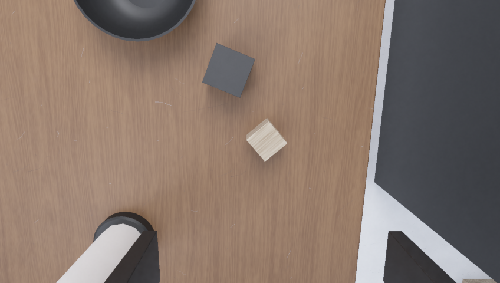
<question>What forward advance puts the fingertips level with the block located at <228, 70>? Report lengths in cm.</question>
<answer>28.6 cm</answer>
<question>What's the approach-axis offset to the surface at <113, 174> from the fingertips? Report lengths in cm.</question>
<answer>33.4 cm</answer>
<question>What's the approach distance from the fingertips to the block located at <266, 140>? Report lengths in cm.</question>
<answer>29.7 cm</answer>
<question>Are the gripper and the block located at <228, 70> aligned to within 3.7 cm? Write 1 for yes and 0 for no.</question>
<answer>0</answer>
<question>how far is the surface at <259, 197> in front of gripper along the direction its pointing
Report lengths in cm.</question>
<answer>33.5 cm</answer>
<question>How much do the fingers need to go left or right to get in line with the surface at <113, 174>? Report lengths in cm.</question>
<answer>21.3 cm to the left</answer>
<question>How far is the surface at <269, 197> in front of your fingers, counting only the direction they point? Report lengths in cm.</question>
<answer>33.5 cm</answer>
